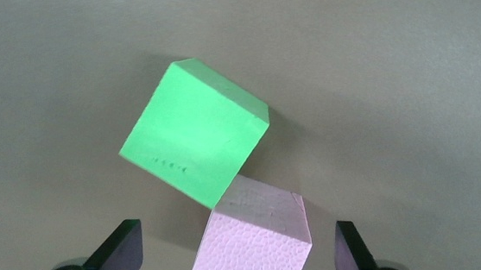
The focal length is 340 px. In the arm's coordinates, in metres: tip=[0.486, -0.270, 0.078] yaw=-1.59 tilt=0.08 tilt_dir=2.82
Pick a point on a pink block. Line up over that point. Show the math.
Pink block: pixel (255, 246)
Going straight down, the gripper lands at: (242, 211)
Gap right in the image ~ 0.007 m
Gap up in the image ~ -0.017 m
Image right, in the arm's axes = (cos(yaw), sin(yaw)) = (cos(-1.59), sin(-1.59)) = (-0.019, -1.000)
Image up, in the arm's axes = (-sin(yaw), cos(yaw)) = (1.000, -0.019)
Move = gap right * image right + gap up * image up = 0.007 * (-0.019, -1.000) + (-0.017) * (1.000, -0.019) = (-0.017, -0.007) m
Goal = tip + move = (0.486, -0.270) + (-0.017, -0.007) = (0.469, -0.277) m
Length of the move = sqrt((-0.017)**2 + (-0.007)**2) = 0.018 m
Lined up before moving (within 0.02 m)? 0.018 < 0.02, so yes
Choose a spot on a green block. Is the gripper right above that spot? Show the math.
Green block: pixel (199, 127)
Going straight down, the gripper lands at: (242, 211)
Gap right in the image ~ -0.021 m
Gap up in the image ~ 0.052 m
Image right, in the arm's axes = (cos(yaw), sin(yaw)) = (cos(-1.59), sin(-1.59)) = (-0.019, -1.000)
Image up, in the arm's axes = (-sin(yaw), cos(yaw)) = (1.000, -0.019)
Move = gap right * image right + gap up * image up = -0.021 * (-0.019, -1.000) + 0.052 * (1.000, -0.019) = (0.052, 0.020) m
Goal = tip + move = (0.486, -0.270) + (0.052, 0.020) = (0.538, -0.250) m
Length of the move = sqrt(0.052**2 + 0.020**2) = 0.056 m
Lined up (within 0.02 m)? 0.056 >= 0.02, so no
